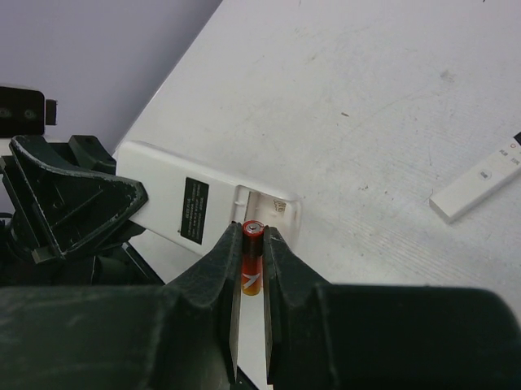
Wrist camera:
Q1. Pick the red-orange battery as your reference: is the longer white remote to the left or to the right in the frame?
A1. Right.

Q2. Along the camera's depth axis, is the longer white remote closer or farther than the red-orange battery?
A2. Farther.

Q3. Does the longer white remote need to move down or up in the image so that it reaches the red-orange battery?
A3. Down.

